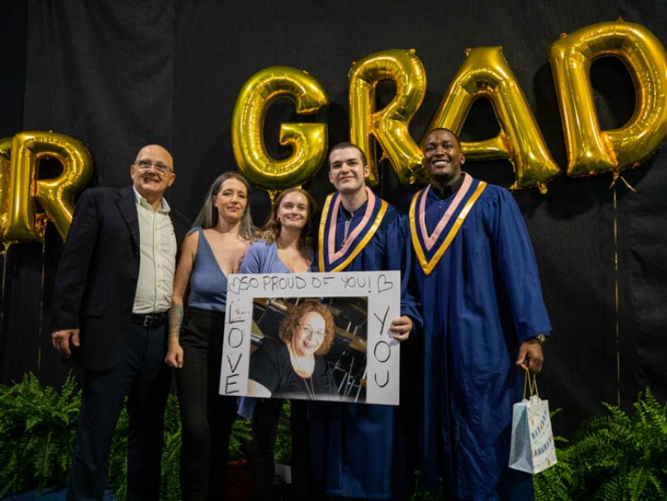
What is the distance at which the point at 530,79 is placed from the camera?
326cm

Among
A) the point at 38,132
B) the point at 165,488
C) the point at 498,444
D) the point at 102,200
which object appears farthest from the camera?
the point at 38,132

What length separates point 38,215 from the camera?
3723mm

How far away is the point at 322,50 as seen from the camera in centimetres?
357

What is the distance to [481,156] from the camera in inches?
122

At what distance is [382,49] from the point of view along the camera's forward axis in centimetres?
347

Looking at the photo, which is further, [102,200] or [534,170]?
[534,170]

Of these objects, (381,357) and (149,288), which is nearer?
(381,357)

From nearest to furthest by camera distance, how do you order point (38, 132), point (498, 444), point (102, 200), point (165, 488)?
1. point (498, 444)
2. point (102, 200)
3. point (165, 488)
4. point (38, 132)

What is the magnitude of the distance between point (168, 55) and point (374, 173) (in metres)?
1.82

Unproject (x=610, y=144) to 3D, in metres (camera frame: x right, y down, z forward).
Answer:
(1.53, -0.58, 2.92)

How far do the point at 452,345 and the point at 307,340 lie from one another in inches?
22.9

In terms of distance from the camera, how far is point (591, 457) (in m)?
2.73

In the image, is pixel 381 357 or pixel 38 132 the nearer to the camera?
pixel 381 357

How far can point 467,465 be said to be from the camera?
79.7 inches

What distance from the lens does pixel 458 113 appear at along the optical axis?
310 centimetres

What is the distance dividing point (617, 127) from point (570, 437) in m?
1.84

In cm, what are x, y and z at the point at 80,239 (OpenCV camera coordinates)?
(-111, -5, 233)

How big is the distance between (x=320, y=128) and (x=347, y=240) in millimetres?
1183

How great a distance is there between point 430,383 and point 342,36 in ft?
8.01

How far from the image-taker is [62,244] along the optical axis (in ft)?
12.8

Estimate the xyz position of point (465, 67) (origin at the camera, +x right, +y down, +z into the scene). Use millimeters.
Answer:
(773, -1074, 3109)

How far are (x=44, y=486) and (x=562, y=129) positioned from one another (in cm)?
376
